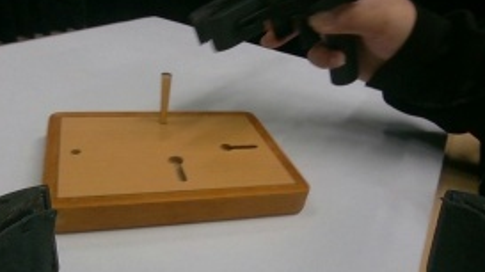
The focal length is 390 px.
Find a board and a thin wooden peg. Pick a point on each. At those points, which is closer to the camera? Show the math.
Board: at (167, 169), depth ~ 25.8 cm
Thin wooden peg: at (164, 98), depth ~ 29.6 cm
Depths: 25.8 < 29.6
Closer: board
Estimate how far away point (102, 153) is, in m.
0.263
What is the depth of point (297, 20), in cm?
30.6
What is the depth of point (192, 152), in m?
0.280
